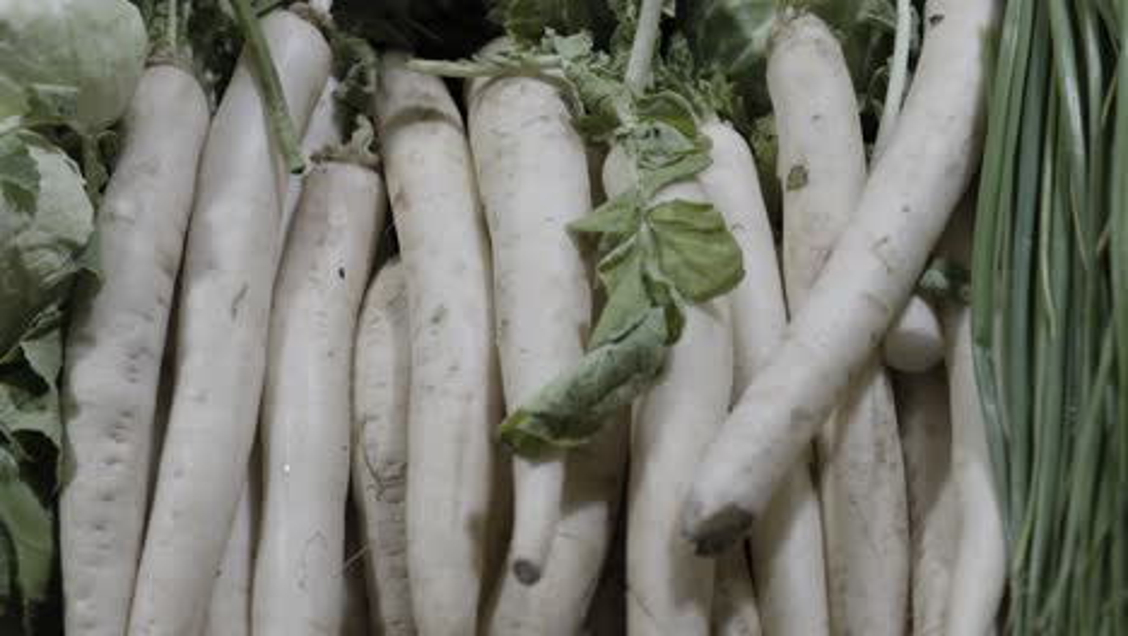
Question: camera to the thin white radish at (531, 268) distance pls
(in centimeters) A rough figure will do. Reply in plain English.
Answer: The estimated depth of the thin white radish at (531, 268) from the camera is 114 cm.

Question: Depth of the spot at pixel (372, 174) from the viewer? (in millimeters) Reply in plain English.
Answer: The spot at pixel (372, 174) lies at roughly 1255 mm from the camera.

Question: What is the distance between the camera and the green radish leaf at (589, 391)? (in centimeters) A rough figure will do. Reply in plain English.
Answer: Relative to the camera, the green radish leaf at (589, 391) sits at a depth of 106 cm.

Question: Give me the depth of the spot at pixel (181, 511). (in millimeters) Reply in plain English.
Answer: From the lens, the spot at pixel (181, 511) is about 1096 mm away.

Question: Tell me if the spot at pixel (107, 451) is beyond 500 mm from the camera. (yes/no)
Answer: yes

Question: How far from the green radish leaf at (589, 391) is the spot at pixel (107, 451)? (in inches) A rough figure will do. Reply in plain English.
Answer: The actual distance between the spot at pixel (107, 451) and the green radish leaf at (589, 391) is close to 9 in.

